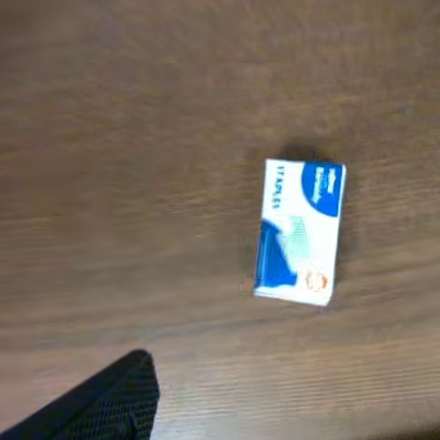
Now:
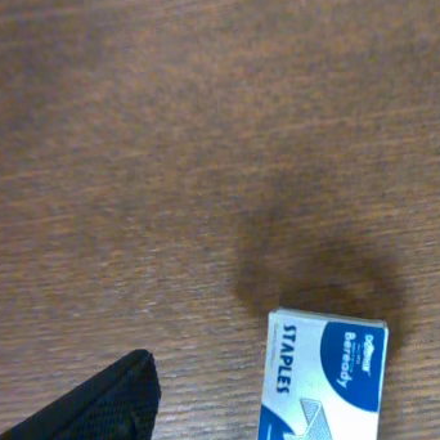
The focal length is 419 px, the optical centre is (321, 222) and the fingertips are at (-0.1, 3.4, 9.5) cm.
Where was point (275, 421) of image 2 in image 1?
[271, 226]
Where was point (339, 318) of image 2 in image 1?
[313, 161]
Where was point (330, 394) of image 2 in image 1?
[306, 207]
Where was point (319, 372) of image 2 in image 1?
[300, 194]
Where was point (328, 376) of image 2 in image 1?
[305, 196]
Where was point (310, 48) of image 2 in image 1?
out of view
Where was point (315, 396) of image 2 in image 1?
[298, 213]
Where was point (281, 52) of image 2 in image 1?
out of view
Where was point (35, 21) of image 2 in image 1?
out of view
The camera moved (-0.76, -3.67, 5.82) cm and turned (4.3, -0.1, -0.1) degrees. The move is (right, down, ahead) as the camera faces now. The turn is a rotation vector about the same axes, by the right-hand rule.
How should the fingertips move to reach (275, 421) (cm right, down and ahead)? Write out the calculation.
Match in image 1: (271, 226)
Lens distortion: small
Without the rotation = (271, 226) rotated by (-4.3, 0.1, 0.1) degrees = (272, 257)
Parallax in y = 257 - 421 = -164 px
Pixels from centre = 257 - 222 = 35 px
Depth = (focal length * move down - pixels from centre * move ahead) / parallax = (419 * (-3.67) - 35 * 5.82) / (-164) = (-1537.73 - 203.7) / (-164) = -1741.43 / (-164) = 10.6 cm
Right of the camera = (x - centre x) * depth / focal length = (275 - 321) * 10.6 / 419 = -1.2 cm
Down from the camera = (y - centre y) * depth / focal length = (421 - 222) * 10.6 / 419 = 5.0 cm
From the fingertips = (right, down, depth) - fingertips = (-1.2, 5.0, 10.6) - (-0.1, 3.4, 9.5) = (-1.1, 1.6, 1.1) cm
Is that point where the fingertips would close? no
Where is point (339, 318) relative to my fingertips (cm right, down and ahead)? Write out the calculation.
Match in image 1: (313, 161)
Lens distortion: small
Without the rotation = (313, 161) rotated by (-4.3, 0.1, 0.1) degrees = (314, 193)
Parallax in y = 193 - 318 = -125 px
Pixels from centre = 193 - 222 = -29 px
Depth = (focal length * move down - pixels from centre * move ahead) / parallax = (419 * (-3.67) - (-29) * 5.82) / (-125) = (-1537.73 - (-168.78)) / (-125) = -1368.95 / (-125) = 11.0 cm
Right of the camera = (x - centre x) * depth / focal length = (339 - 321) * 11.0 / 419 = 0.5 cm
Down from the camera = (y - centre y) * depth / focal length = (318 - 222) * 11.0 / 419 = 2.5 cm
From the fingertips = (right, down, depth) - fingertips = (0.5, 2.5, 11.0) - (-0.1, 3.4, 9.5) = (0.6, -0.9, 1.5) cm
Is that point where the fingertips would close? no
